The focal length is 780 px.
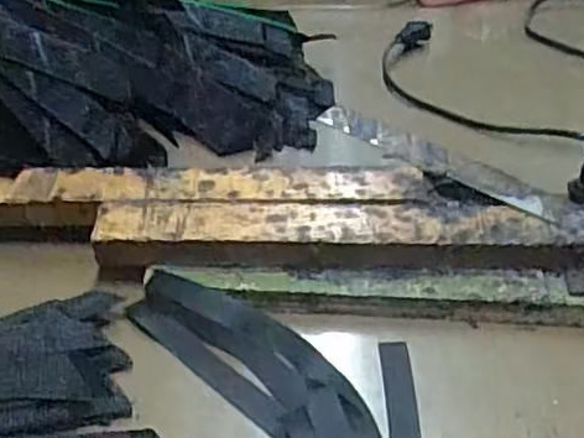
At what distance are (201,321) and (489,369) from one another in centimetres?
17.0

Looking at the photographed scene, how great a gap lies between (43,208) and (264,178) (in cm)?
15.1

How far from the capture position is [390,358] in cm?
44.8

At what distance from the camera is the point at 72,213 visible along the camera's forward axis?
521 millimetres

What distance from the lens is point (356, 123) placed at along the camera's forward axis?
56.2cm

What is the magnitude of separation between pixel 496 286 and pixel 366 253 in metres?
0.081

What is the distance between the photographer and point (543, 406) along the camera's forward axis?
1.393 ft

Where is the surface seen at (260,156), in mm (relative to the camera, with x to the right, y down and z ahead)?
(-26, -51, 626)

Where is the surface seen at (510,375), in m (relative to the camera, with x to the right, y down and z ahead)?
(0.122, 0.088, 0.440)

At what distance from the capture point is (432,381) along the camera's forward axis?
43.6cm

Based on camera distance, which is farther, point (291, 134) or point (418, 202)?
point (291, 134)

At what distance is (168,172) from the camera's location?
0.529 metres

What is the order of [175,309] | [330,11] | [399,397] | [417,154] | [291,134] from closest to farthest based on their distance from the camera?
[399,397], [175,309], [417,154], [291,134], [330,11]

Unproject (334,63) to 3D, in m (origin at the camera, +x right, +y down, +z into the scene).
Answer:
(0.040, -0.146, 0.729)

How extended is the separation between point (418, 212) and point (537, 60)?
0.326m

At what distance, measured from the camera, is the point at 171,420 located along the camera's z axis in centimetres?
42.1

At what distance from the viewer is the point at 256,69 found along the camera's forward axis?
648 mm

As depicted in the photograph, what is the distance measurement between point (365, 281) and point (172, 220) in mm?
128

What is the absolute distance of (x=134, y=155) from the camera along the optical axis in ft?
1.808

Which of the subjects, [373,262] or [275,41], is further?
[275,41]

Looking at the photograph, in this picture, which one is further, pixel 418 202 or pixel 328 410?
pixel 418 202

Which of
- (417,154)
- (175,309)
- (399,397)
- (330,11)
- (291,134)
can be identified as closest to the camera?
(399,397)
